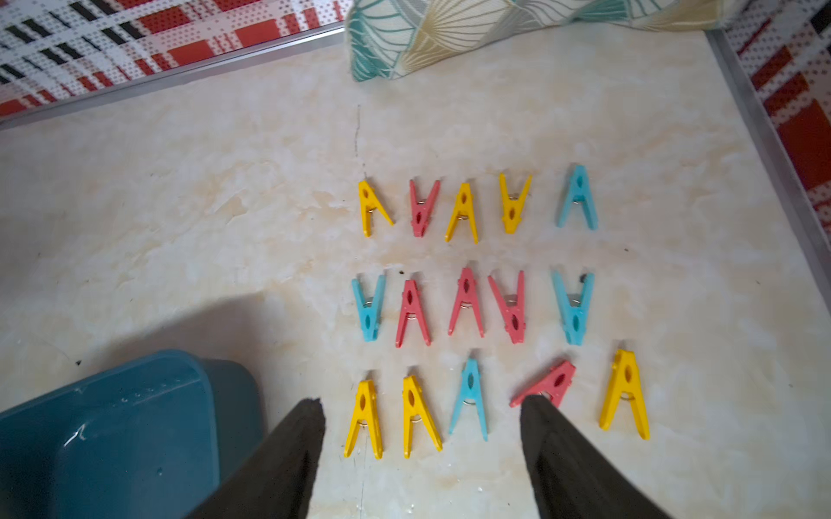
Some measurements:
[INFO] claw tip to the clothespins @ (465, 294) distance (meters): 0.163
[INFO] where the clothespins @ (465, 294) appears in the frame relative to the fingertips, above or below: above
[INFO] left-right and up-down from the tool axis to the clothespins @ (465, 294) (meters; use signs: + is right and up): [0.041, -0.052]
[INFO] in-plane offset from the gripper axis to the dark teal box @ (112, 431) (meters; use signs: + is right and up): [-0.305, -0.187]
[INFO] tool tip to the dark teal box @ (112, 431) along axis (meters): 0.121
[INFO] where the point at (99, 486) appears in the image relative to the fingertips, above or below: below
